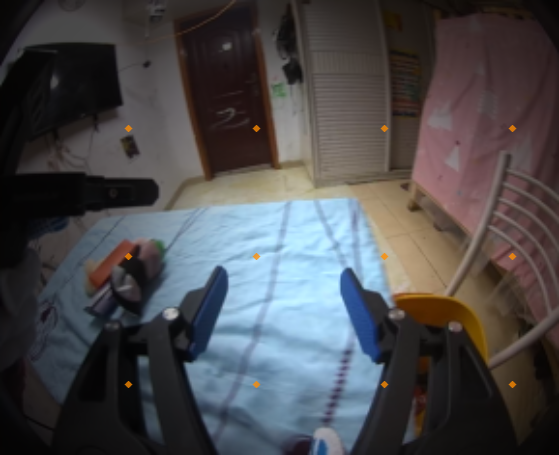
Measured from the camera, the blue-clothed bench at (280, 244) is 0.26 m away.
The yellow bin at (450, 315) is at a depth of 0.26 m.
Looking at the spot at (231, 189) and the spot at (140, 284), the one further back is the spot at (231, 189).
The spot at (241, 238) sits 0.28 m from the camera.
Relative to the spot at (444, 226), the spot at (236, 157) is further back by 1.21 m.
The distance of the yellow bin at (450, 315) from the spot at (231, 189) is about 2.16 m.
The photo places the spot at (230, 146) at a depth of 2.34 m.
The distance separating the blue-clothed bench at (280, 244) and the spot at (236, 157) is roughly 2.36 m.
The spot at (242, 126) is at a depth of 2.23 m.
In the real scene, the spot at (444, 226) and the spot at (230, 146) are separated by 2.28 m, point to point.
